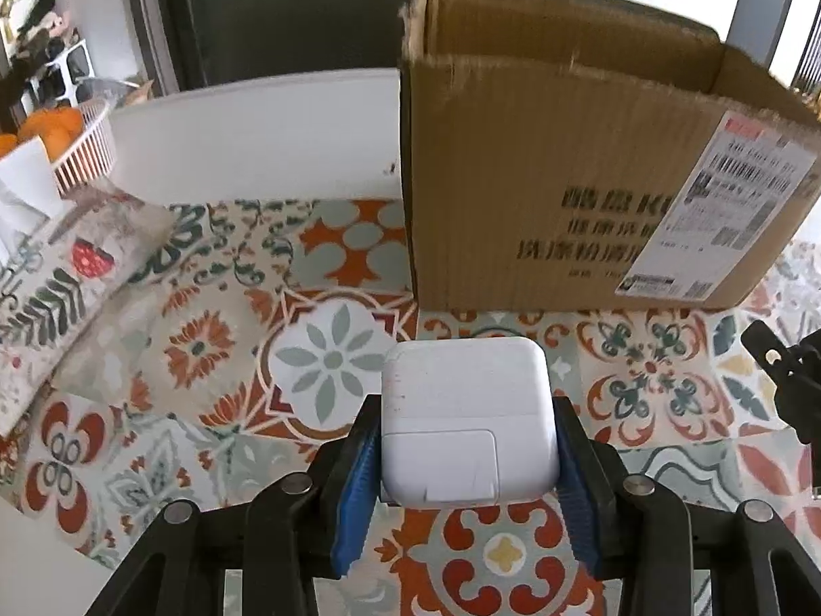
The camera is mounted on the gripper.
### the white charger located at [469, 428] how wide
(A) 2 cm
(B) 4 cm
B

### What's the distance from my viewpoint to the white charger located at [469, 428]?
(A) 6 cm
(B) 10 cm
B

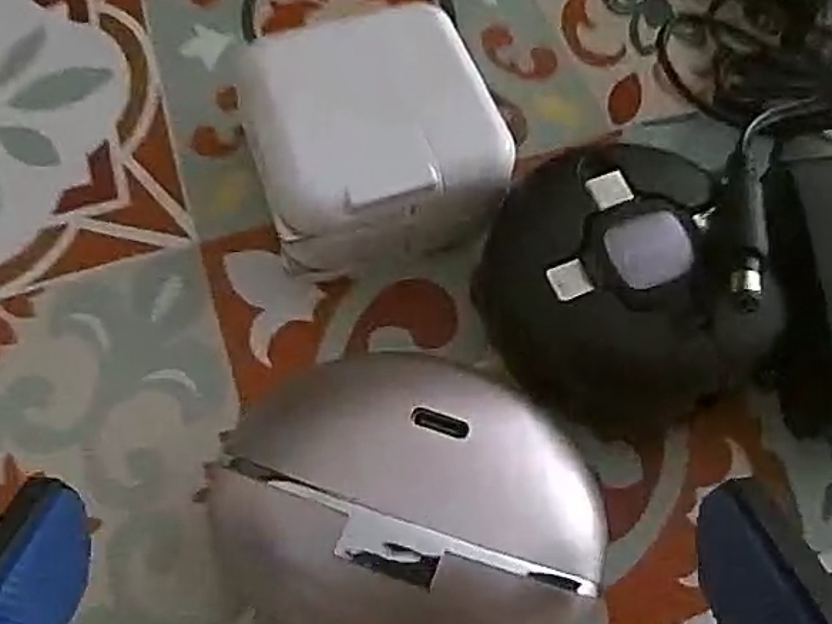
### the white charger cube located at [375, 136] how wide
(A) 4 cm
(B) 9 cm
A

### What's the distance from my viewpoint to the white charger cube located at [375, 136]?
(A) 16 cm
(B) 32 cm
A

